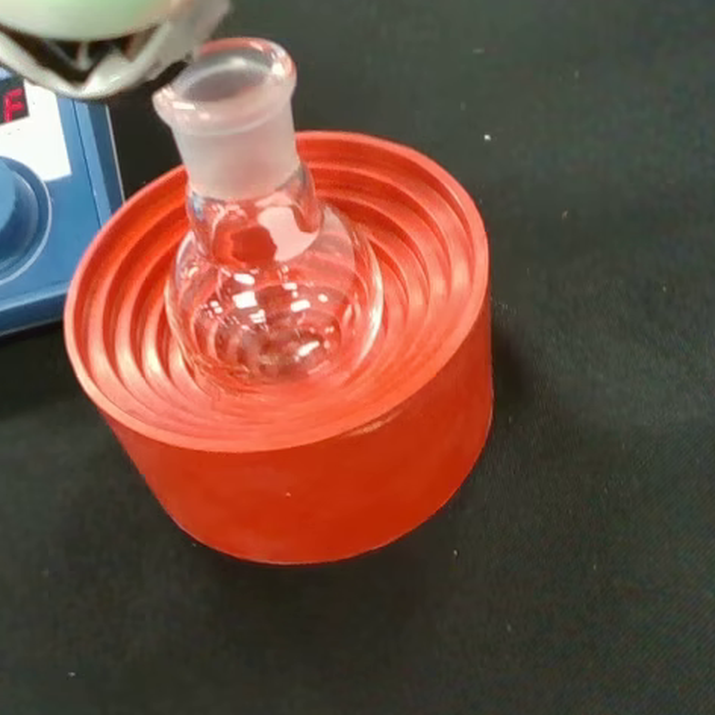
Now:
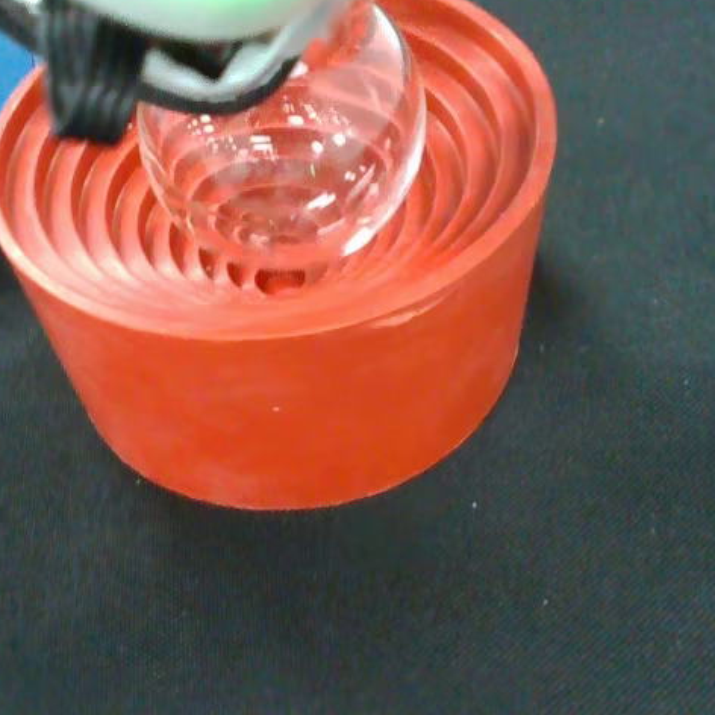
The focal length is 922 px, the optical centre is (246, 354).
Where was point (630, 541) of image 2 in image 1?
[576, 577]
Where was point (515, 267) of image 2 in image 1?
[463, 374]
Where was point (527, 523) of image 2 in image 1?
[496, 565]
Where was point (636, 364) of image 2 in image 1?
[586, 429]
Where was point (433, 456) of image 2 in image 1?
[421, 515]
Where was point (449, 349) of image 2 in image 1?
[415, 440]
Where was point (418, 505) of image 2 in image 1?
[411, 554]
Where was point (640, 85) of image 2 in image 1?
[598, 179]
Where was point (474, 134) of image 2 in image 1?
[433, 264]
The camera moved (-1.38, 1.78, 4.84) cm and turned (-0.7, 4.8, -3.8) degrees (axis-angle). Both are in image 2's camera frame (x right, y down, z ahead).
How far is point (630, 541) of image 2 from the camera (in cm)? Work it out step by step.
In image 1: (576, 577)
Lens distortion: small
Corrected for the turn = (576, 577) rotated by (0.7, -4.8, 3.8) degrees = (476, 578)
Shift in x = 476 - 630 = -154 px
Pixels from centre = 476 - 246 = 230 px
Depth = (focal length × move right - pixels from centre × move ahead) / shift = (922 × (-1.38) - 230 × 4.84) / (-154) = (-1272.36 - 1113.2) / (-154) = -2385.56 / (-154) = 15.5 cm
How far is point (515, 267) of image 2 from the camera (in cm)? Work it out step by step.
In image 1: (463, 374)
Lens distortion: small
Corrected for the turn = (463, 374) rotated by (0.7, -4.8, 3.8) degrees = (381, 374)
Shift in x = 381 - 515 = -134 px
Pixels from centre = 381 - 246 = 135 px
Depth = (focal length × move right - pixels from centre × move ahead) / shift = (922 × (-1.38) - 135 × 4.84) / (-134) = (-1272.36 - 653.4) / (-134) = -1925.76 / (-134) = 14.4 cm
